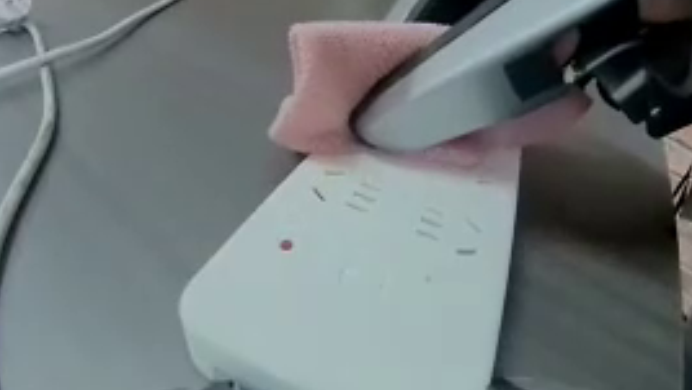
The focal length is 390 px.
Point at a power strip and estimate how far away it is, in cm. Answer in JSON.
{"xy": [349, 306], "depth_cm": 10.3}
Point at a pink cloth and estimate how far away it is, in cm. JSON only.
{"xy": [339, 60], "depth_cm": 12.9}
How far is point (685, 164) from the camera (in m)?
0.68
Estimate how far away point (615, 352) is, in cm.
13.7
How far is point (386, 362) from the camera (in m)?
0.09
